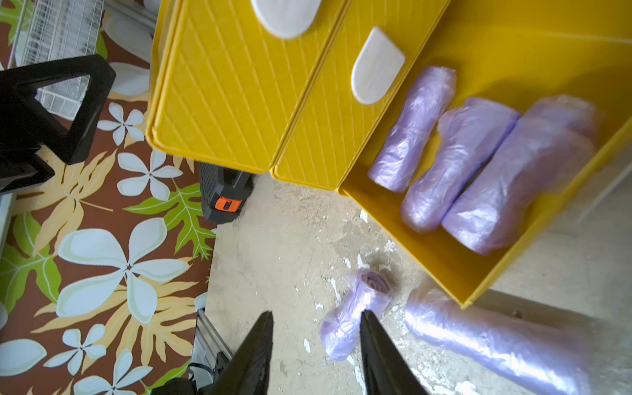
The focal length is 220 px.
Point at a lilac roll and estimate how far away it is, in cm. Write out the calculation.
Location: (431, 93)
Edge pixels: (398, 118), (429, 134)
Size in the image = sqrt((429 - 398)^2 + (134 - 118)^2) = 35 px
True size: about 3.1 cm
Depth = focal length * true size / size in the image = 220 * 3.1 / 35 = 19.5 cm
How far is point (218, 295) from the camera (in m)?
0.587
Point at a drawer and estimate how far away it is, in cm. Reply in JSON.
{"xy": [334, 125], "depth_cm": 16.9}
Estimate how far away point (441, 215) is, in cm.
18.5
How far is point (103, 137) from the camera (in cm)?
53.8
